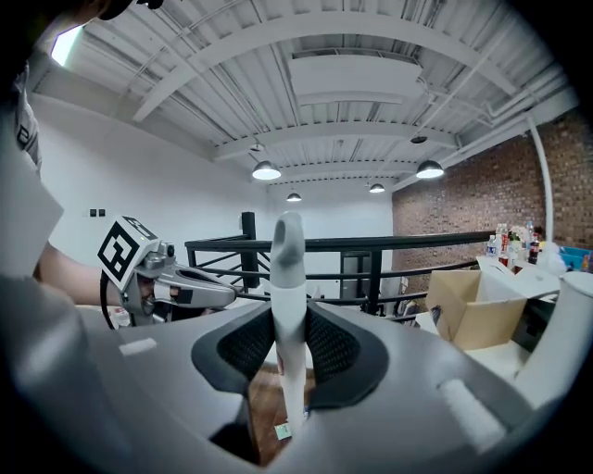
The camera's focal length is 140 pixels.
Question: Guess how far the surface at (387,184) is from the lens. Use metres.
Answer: 5.22 meters

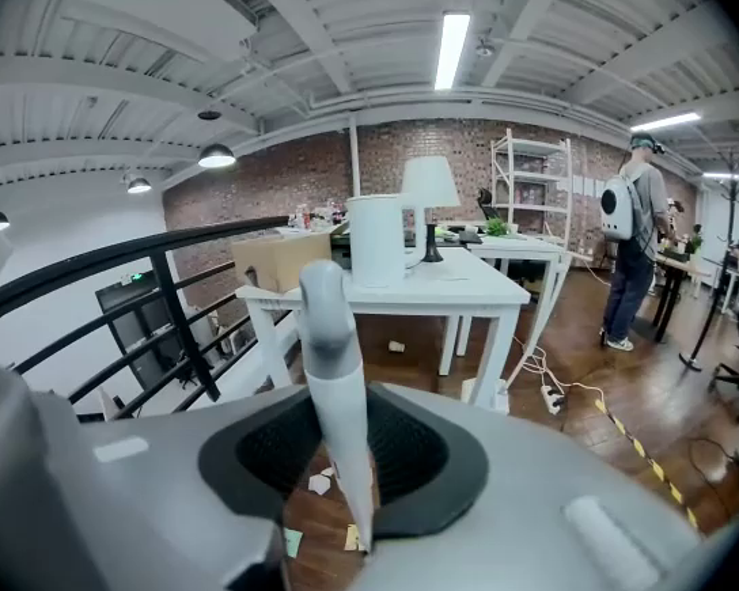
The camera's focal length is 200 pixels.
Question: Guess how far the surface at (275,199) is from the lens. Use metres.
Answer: 3.34 meters

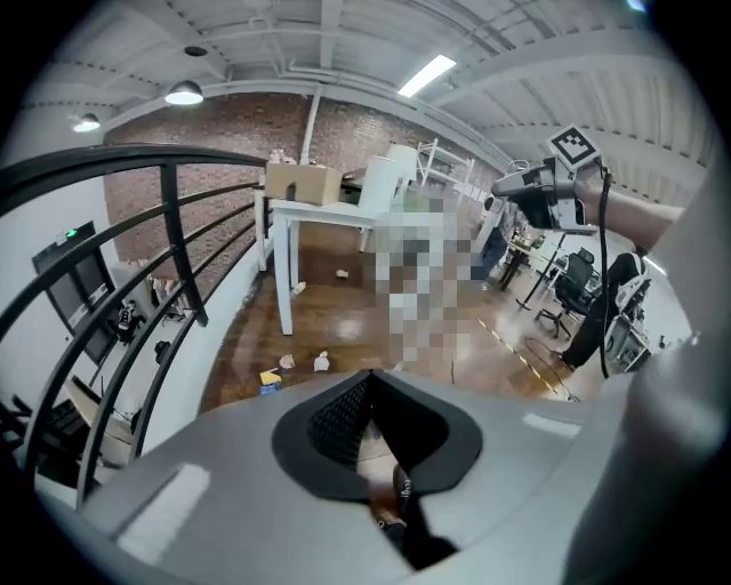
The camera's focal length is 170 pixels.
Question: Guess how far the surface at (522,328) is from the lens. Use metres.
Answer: 1.60 meters

